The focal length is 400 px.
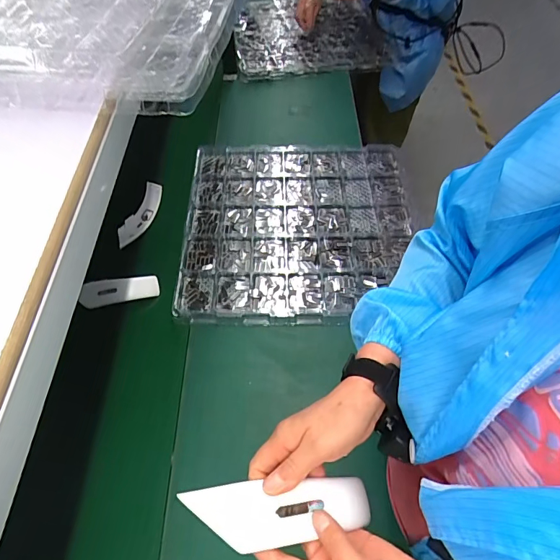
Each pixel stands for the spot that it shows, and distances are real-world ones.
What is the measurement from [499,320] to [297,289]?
0.55 metres

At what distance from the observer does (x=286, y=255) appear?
0.86 metres

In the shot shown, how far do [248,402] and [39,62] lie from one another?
1.775ft

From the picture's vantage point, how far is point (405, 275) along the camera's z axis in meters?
0.44

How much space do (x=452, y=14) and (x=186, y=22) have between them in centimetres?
124.4

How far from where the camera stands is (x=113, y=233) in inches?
34.39

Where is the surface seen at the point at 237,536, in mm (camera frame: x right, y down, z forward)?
(-34, 204, 321)

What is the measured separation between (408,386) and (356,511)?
12.3 centimetres

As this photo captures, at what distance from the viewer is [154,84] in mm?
376

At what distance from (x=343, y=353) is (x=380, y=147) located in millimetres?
572

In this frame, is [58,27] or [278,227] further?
[278,227]

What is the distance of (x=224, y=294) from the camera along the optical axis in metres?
0.80

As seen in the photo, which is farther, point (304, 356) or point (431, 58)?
point (431, 58)

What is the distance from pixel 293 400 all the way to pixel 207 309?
0.24 metres

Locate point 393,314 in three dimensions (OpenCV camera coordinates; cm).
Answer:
(11.0, 3.3, 39.1)

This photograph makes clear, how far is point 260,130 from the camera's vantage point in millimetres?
1450

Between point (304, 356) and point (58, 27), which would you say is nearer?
point (58, 27)

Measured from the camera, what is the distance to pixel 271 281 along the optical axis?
81.9 cm

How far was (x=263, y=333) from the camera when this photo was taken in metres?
0.77

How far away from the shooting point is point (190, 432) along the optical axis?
0.64m

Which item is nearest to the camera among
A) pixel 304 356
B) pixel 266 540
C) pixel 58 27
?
pixel 266 540

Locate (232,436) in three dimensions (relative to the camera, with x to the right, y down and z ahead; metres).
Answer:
(-0.076, 0.252, 0.646)

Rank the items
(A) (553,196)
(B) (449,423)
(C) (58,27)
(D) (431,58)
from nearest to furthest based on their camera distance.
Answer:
1. (A) (553,196)
2. (B) (449,423)
3. (C) (58,27)
4. (D) (431,58)
